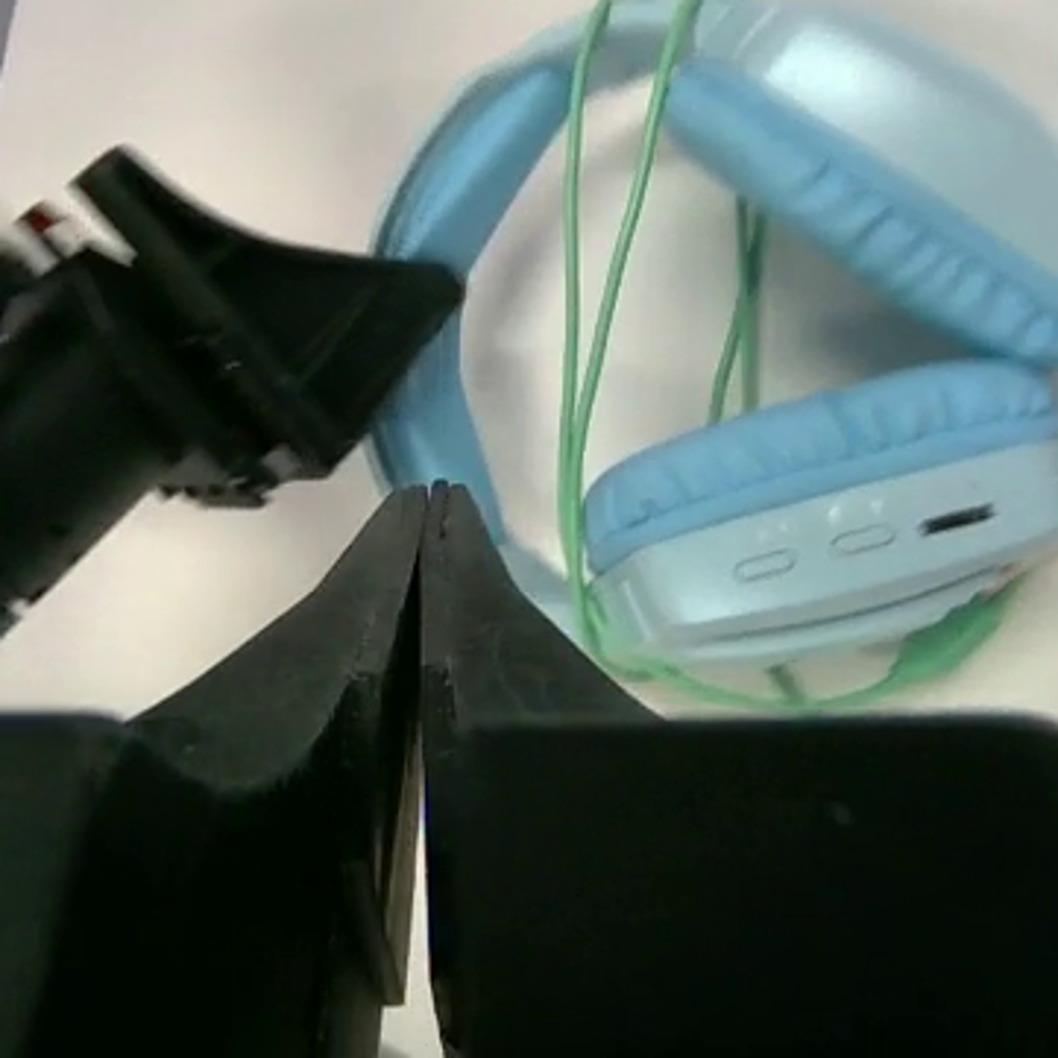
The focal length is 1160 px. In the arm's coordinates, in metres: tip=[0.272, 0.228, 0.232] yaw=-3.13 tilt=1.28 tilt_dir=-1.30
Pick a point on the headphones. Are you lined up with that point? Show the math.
Headphones: at (827, 520)
Spot straight below the gripper: (839, 596)
Gap right in the picture ≈ 0.001 m
Gap up in the picture ≈ 0.015 m
Picture right, in the arm's axes = (cos(yaw), sin(yaw)) = (cos(-3.13), sin(-3.13)) = (-1.000, -0.012)
Picture up, in the arm's axes = (-sin(yaw), cos(yaw)) = (0.012, -1.000)
Move = gap right · picture right + gap up · picture up = 0.001 · (-1.000, -0.012) + 0.015 · (0.012, -1.000) = (-0.001, -0.015) m
Target = tip + move = (0.272, 0.228) + (-0.001, -0.015) = (0.271, 0.213) m
Distance to move = √((-0.001)² + (-0.015)²) = 0.015 m
Lined up (within 0.02 m)? 0.015 < 0.02, so yes
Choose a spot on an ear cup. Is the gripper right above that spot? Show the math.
Ear cup: at (918, 417)
Spot straight below the gripper: (839, 596)
Gap right in the picture ≈ 0.020 m
Gap up in the picture ≈ 0.035 m
Picture right, in the arm's axes = (cos(yaw), sin(yaw)) = (cos(-3.13), sin(-3.13)) = (-1.000, -0.012)
Picture up, in the arm's axes = (-sin(yaw), cos(yaw)) = (0.012, -1.000)
Move = gap right · picture right + gap up · picture up = 0.020 · (-1.000, -0.012) + 0.035 · (0.012, -1.000) = (-0.020, -0.035) m
Target = tip + move = (0.272, 0.228) + (-0.020, -0.035) = (0.252, 0.193) m
Distance to move = √((-0.020)² + (-0.035)²) = 0.040 m
Lined up (within 0.02 m)? 0.040 ≥ 0.02, so no
